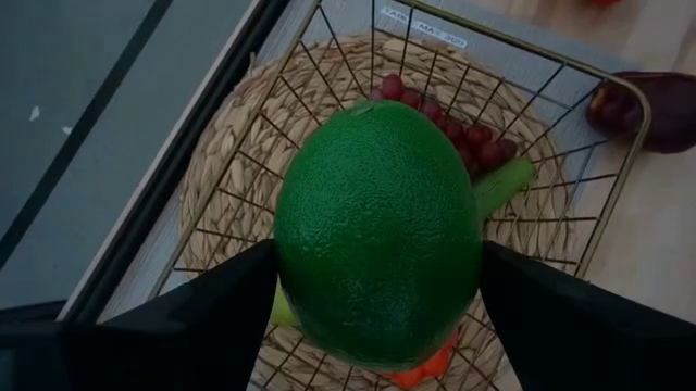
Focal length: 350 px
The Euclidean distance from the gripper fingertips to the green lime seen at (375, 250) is 1.0 inches.
